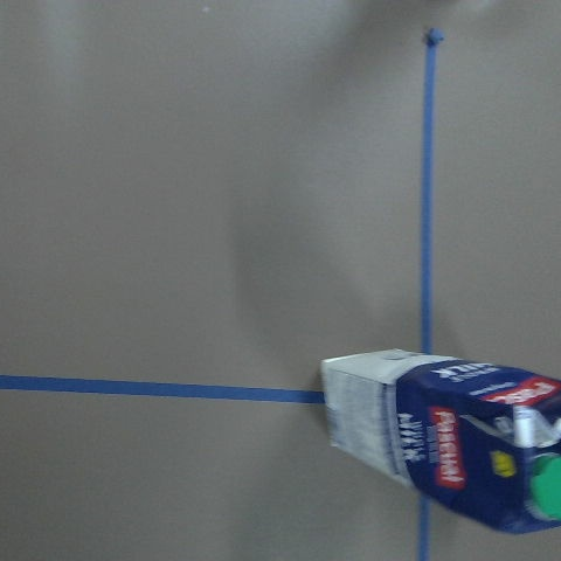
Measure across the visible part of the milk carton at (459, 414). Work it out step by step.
Actual size ~ 8.2 cm
Edges: (443, 505), (469, 361)
Apparent size = sqrt((469 - 443)**2 + (505 - 361)**2) = 146 px
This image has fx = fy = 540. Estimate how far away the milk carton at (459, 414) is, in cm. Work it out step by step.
Distance from the camera = focal length * actual size / apparent size = 540 * 8.2 / 146 = 30.3 cm
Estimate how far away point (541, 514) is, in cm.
24.4
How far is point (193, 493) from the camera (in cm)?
42.1
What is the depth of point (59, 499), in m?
0.399
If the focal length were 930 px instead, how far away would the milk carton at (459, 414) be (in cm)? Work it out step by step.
Distance from the camera = focal length * actual size / apparent size = 930 * 8.2 / 146 = 52.2 cm
